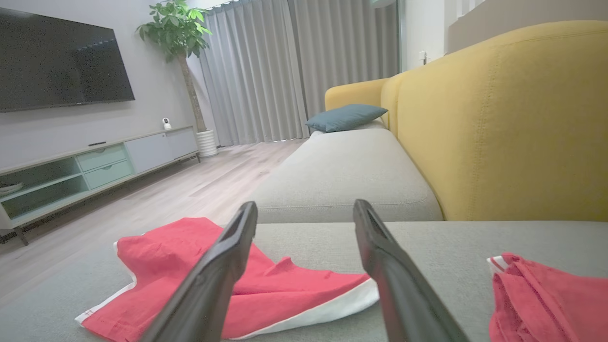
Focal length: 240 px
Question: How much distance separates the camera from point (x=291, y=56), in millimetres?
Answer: 3601 mm

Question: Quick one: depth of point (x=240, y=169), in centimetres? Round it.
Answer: 251 cm

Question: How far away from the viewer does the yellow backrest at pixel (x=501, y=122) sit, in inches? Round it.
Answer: 17 in

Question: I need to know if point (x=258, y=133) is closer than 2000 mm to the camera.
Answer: No

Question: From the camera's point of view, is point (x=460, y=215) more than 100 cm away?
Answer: No

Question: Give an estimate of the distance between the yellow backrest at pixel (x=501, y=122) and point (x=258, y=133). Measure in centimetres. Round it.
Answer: 385 cm

